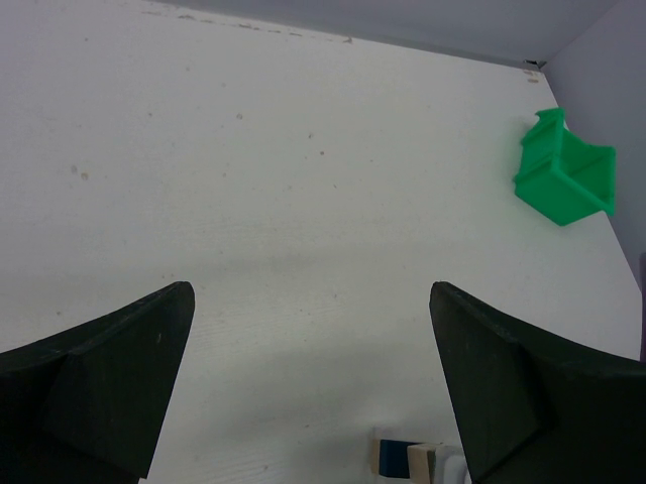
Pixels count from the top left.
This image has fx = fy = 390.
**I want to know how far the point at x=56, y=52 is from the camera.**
About 40.8 cm.

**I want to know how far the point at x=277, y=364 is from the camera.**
About 38.4 cm.

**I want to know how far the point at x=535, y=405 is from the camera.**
About 7.3 cm.

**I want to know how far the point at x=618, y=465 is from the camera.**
About 5.7 cm.

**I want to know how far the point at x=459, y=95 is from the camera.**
About 65.3 cm.

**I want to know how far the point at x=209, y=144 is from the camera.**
About 44.0 cm.

